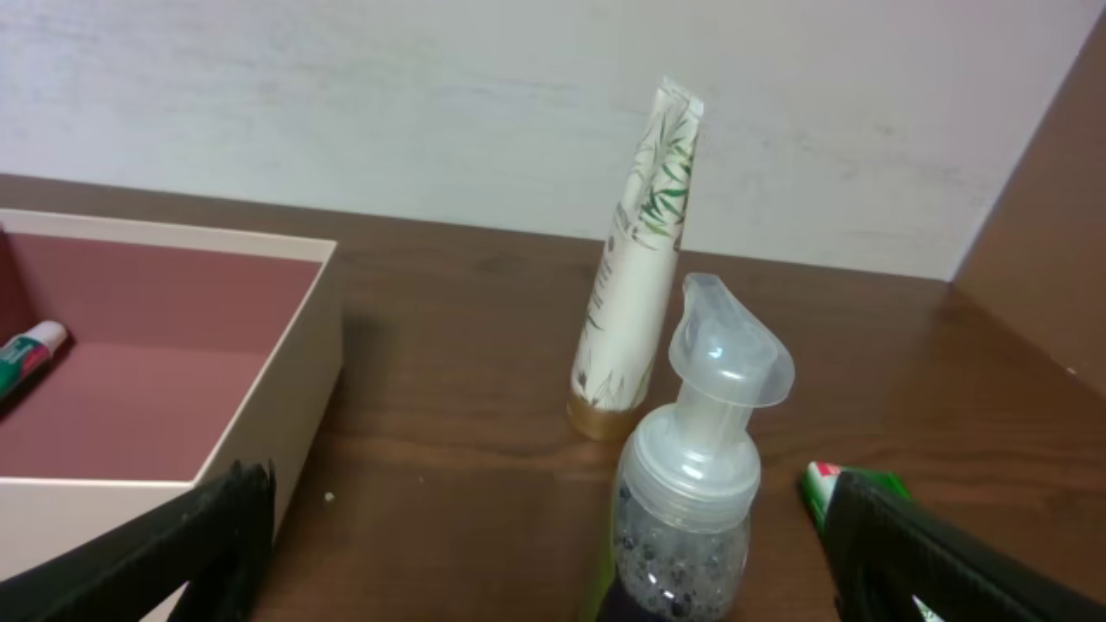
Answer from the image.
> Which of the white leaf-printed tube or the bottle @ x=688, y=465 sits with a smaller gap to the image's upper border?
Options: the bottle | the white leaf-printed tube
the white leaf-printed tube
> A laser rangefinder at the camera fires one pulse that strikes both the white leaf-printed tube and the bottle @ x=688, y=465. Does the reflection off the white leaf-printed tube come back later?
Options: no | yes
yes
